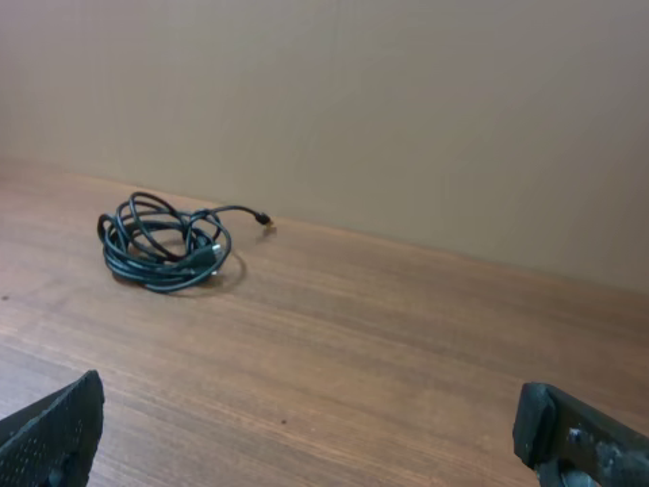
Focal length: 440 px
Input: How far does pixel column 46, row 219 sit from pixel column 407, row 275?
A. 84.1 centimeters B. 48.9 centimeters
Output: B. 48.9 centimeters
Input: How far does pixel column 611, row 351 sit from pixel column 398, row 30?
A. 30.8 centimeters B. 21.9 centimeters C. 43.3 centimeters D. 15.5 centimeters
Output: C. 43.3 centimeters
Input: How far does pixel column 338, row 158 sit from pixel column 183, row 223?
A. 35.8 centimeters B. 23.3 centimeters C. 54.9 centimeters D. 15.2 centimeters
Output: B. 23.3 centimeters
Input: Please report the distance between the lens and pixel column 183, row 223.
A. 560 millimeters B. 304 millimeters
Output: A. 560 millimeters
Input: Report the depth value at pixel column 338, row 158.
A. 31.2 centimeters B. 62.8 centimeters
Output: B. 62.8 centimeters
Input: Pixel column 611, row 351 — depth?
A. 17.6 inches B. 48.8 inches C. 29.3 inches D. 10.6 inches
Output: A. 17.6 inches
